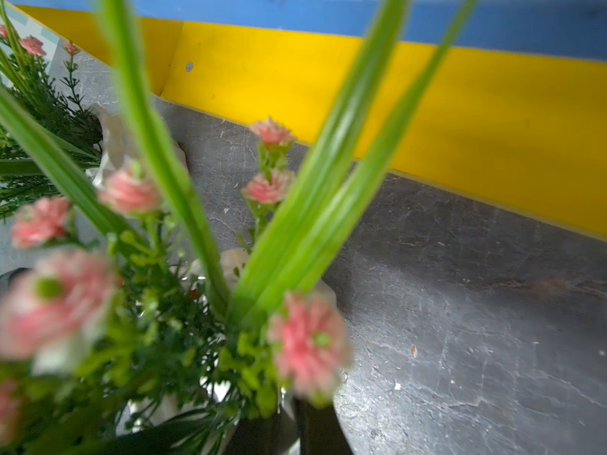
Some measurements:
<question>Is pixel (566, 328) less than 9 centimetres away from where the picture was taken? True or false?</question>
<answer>False</answer>
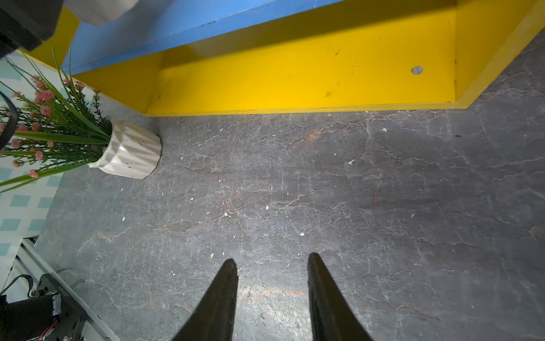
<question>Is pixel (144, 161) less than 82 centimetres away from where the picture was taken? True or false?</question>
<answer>True</answer>
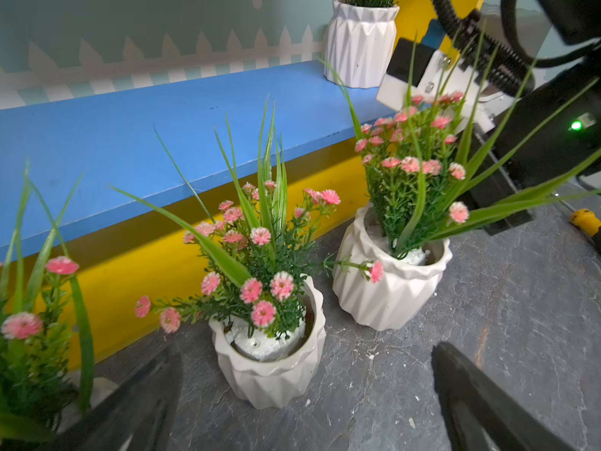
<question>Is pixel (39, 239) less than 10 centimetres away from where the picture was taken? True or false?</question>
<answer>False</answer>
